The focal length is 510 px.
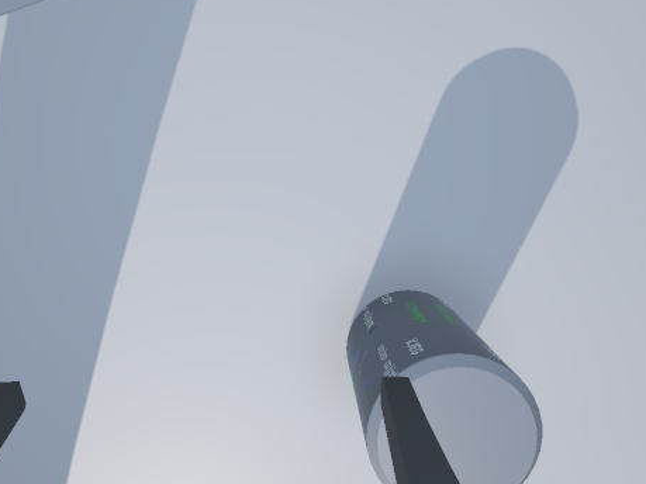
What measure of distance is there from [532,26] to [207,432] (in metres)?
0.315

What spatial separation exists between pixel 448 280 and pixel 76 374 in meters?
0.242

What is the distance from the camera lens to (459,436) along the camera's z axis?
0.216 m

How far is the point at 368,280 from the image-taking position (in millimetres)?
317

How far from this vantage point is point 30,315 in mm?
312

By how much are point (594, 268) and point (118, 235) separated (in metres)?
0.291

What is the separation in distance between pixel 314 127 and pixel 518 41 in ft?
0.411

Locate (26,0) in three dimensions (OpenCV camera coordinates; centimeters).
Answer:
(-48.4, -39.3, 80.6)

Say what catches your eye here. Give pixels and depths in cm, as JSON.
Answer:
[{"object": "can", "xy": [449, 391], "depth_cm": 21.3}]

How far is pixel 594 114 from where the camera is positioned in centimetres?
30.6

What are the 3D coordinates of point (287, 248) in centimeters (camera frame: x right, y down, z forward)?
(-2.2, 0.4, 31.2)

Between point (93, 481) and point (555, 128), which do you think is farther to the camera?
point (93, 481)

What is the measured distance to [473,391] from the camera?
213 mm

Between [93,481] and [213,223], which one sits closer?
[213,223]

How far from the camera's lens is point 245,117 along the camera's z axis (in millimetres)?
298

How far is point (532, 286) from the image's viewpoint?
1.055 ft

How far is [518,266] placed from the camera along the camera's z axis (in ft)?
1.047
